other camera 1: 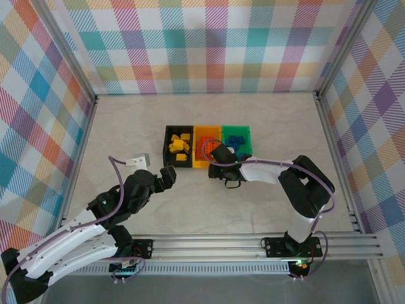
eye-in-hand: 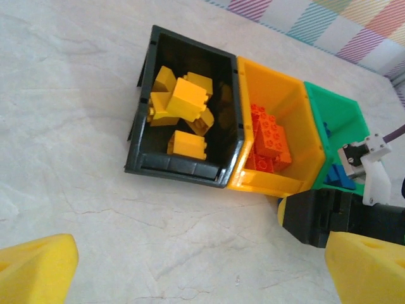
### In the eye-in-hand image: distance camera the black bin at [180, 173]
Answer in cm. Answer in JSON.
{"value_cm": 27.6}

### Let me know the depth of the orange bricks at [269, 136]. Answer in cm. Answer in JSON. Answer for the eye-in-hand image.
{"value_cm": 34.2}

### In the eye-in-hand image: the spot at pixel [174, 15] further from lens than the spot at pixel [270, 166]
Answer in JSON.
{"value": true}

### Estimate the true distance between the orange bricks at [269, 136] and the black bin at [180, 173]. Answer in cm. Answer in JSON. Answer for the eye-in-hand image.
{"value_cm": 14.2}

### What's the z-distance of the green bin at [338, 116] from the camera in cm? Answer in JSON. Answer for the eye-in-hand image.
{"value_cm": 44.1}

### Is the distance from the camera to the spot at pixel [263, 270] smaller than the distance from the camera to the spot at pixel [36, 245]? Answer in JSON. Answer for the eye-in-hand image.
{"value": false}

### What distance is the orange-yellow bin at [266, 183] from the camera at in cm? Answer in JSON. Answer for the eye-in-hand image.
{"value_cm": 31.2}

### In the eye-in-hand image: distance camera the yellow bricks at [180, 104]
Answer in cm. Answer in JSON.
{"value_cm": 29.3}

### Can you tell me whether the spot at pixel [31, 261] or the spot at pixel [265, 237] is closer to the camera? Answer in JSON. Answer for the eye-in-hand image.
{"value": "spot at pixel [31, 261]"}

